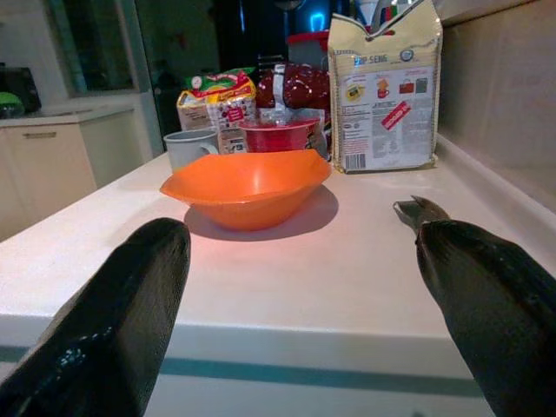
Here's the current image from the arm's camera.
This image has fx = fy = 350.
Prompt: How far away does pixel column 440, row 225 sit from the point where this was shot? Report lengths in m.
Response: Approximately 0.093 m.

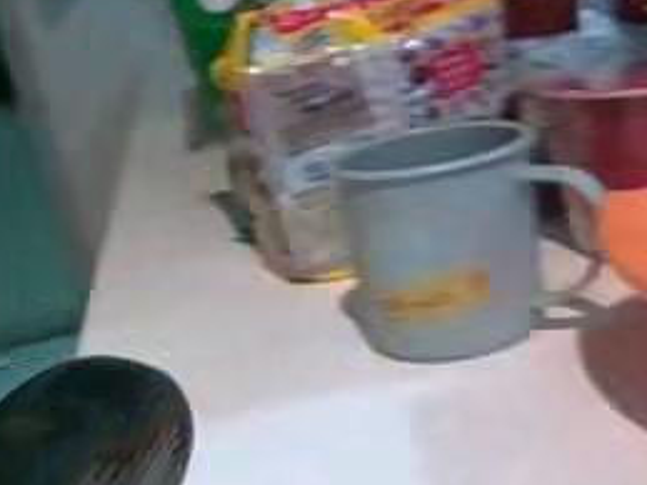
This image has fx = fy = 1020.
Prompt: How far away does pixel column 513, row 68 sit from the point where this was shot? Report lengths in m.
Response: Approximately 0.520 m.

